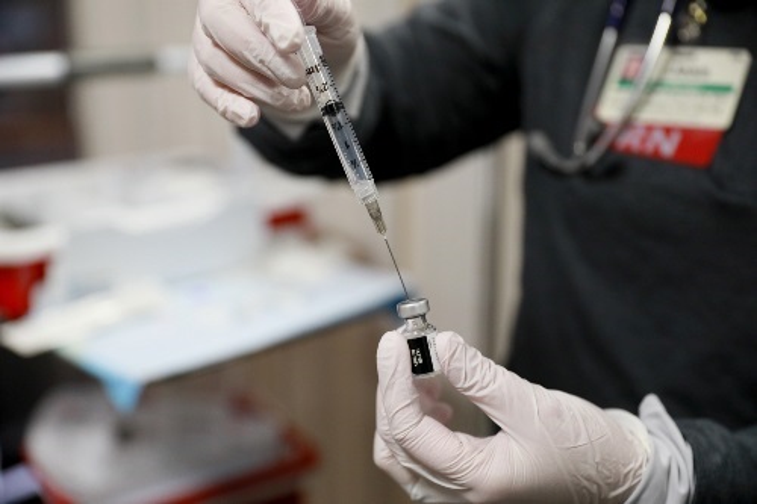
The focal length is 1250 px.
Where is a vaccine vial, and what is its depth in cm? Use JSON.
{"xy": [420, 336], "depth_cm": 55.7}
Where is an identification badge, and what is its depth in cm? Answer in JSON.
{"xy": [676, 102], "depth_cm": 69.5}
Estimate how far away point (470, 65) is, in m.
0.80
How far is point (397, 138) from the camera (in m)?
0.77
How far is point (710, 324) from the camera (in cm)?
65.3
